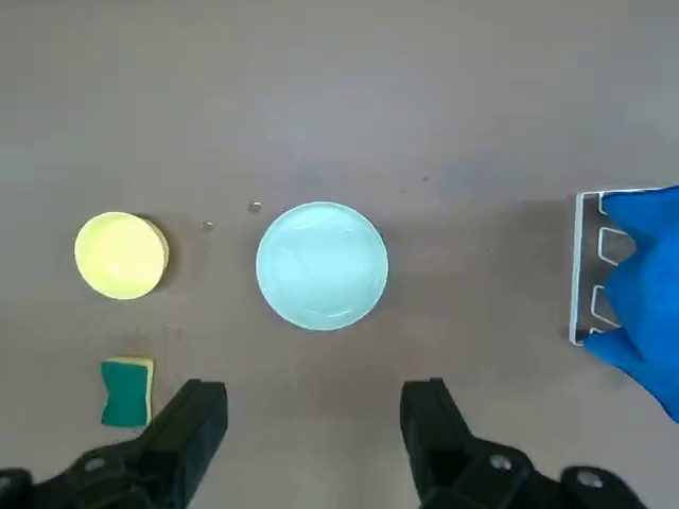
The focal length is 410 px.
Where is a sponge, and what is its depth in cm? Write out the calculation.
Pixel: (128, 390)
Opposite edges: (106, 392), (152, 392)
Size in pixels = 152 - 106 = 46 px
Actual size ≈ 6.7 cm
Depth = focal length × actual size / size in pixels = 410 × 6.7 / 46 = 59.7 cm
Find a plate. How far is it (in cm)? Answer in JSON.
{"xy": [321, 265], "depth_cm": 59.1}
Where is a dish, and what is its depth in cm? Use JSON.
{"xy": [122, 255], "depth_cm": 58.3}
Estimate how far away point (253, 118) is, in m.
0.554
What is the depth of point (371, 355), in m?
0.620
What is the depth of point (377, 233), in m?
0.566
